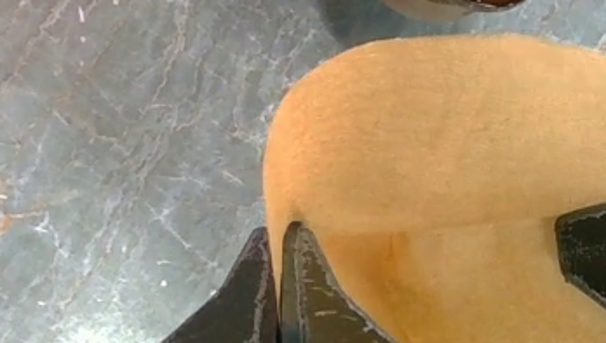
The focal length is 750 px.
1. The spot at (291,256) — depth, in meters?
0.124 meters
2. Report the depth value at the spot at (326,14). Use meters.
0.406 meters
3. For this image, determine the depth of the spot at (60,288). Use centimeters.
38.7 centimeters
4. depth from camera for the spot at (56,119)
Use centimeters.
38.9 centimeters
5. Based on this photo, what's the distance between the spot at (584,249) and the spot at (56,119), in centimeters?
30.7 centimeters
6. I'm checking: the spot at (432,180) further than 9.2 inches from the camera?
No
